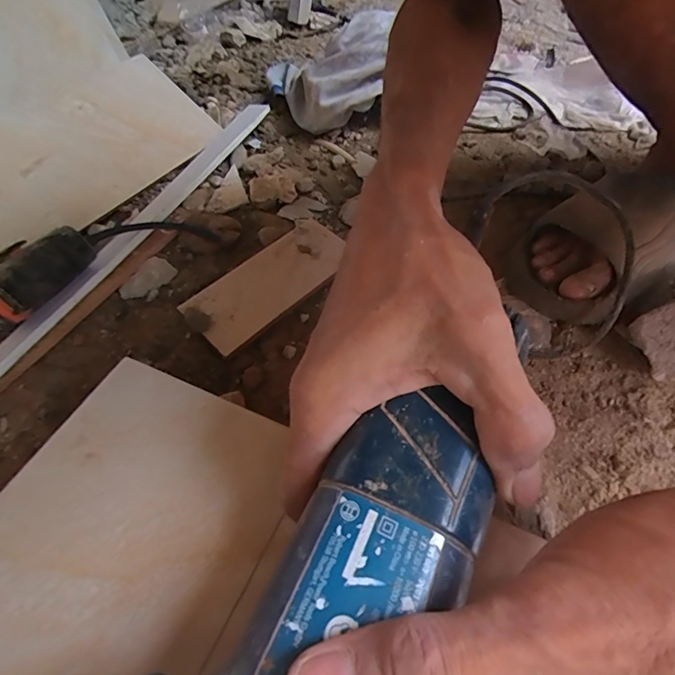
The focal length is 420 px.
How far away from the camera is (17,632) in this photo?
0.187m

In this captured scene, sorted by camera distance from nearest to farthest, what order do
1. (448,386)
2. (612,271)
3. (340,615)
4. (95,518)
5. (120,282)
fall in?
1. (340,615)
2. (448,386)
3. (95,518)
4. (612,271)
5. (120,282)

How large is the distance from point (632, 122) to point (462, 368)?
2.249ft

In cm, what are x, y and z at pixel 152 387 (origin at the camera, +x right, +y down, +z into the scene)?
(-11.6, 3.1, 26.2)

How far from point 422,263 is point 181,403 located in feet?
0.559

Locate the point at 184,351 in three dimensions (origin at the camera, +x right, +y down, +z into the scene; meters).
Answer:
(-0.135, 0.013, 0.371)

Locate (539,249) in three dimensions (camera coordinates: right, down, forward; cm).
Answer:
(20.5, -8.9, 42.6)

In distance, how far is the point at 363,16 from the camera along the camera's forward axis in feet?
1.863

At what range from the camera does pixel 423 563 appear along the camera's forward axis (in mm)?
128

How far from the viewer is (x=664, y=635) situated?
0.096m

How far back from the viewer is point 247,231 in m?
0.457

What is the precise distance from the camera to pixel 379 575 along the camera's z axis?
0.126 metres

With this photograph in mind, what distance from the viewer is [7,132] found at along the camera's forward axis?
1.423ft

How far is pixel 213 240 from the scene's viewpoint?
0.444 meters

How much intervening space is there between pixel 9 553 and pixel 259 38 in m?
0.925

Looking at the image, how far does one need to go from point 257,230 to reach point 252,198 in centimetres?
4.9

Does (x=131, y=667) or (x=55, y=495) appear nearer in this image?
(x=131, y=667)

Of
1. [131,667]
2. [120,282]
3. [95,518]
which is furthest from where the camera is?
[120,282]

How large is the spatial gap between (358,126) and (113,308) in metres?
0.433

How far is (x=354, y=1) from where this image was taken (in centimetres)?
100.7

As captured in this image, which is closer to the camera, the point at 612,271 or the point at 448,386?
the point at 448,386

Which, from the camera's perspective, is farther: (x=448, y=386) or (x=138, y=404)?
(x=138, y=404)

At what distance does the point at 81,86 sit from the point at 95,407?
476 mm
